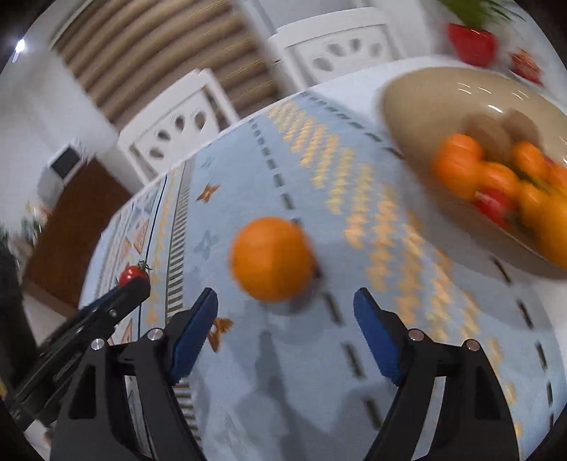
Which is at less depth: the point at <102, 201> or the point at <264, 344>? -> The point at <264, 344>.
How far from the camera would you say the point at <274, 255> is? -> 12.9 centimetres.
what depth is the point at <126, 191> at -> 146.8 centimetres.
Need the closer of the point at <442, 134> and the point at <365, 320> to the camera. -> The point at <365, 320>.
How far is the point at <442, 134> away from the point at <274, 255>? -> 21.2 centimetres.
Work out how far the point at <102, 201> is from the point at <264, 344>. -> 171.2 centimetres.
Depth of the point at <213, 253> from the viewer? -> 22.8 centimetres.
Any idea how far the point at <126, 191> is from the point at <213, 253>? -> 180.5 centimetres.
